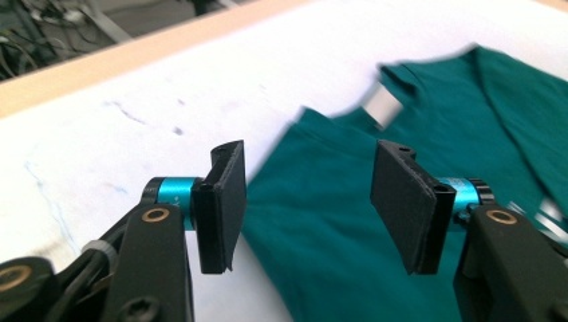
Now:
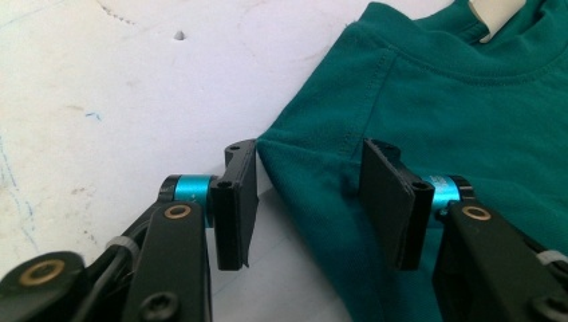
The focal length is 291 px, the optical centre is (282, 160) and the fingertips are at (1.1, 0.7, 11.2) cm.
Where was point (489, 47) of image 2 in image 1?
[381, 135]
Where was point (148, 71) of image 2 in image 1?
[157, 158]
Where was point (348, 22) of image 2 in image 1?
[291, 123]
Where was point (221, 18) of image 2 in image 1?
[207, 118]
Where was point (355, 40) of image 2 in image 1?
[294, 134]
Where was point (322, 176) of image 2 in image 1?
[272, 224]
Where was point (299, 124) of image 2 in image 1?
[258, 190]
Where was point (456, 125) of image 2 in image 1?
[358, 189]
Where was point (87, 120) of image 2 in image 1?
[116, 193]
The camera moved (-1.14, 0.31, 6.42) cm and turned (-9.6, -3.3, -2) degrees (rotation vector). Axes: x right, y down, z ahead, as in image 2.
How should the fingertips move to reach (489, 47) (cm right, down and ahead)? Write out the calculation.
Same point in image 1: (381, 135)
Lens distortion: small
With the camera's turn undone = (381, 135) rotated by (9.6, 3.3, 2) degrees = (405, 88)
Disparity in x = 405 - 489 = -84 px
Pixels from centre = 405 - 282 = 123 px
Depth = (focal length * move right - pixels from centre * move ahead) / disparity = (291 * (-1.14) - 123 * 6.42) / (-84) = (-331.74 - 789.66) / (-84) = -1121.4 / (-84) = 13.4 cm
Right of the camera = (x - centre x) * depth / focal length = (489 - 282) * 13.4 / 291 = 9.5 cm
Down from the camera = (y - centre y) * depth / focal length = (47 - 160) * 13.4 / 291 = -5.2 cm
From the fingertips = (right, down, depth) - fingertips = (9.5, -5.2, 13.4) - (1.1, 0.7, 11.2) = (8.4, -5.9, 2.2) cm
If I closed now, would that point be between the fingertips? no
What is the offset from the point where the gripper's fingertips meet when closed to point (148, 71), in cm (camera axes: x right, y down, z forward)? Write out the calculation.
Same point in image 1: (157, 158)
Lens distortion: small
With the camera's turn undone = (157, 158) rotated by (9.6, 3.3, 2) degrees = (176, 105)
Disparity in y = 105 - 71 = 34 px
Pixels from centre = 105 - 160 = -55 px
Depth = (focal length * move down - pixels from centre * move ahead) / disparity = (291 * 0.31 - (-55) * 6.42) / 34 = (90.21 - (-353.1)) / 34 = 443.31 / 34 = 13.0 cm
Right of the camera = (x - centre x) * depth / focal length = (148 - 282) * 13.0 / 291 = -6.0 cm
Down from the camera = (y - centre y) * depth / focal length = (71 - 160) * 13.0 / 291 = -4.0 cm
From the fingertips = (right, down, depth) - fingertips = (-6.0, -4.0, 13.0) - (1.1, 0.7, 11.2) = (-7.1, -4.7, 1.8) cm
If I closed now, would that point be between the fingertips? no
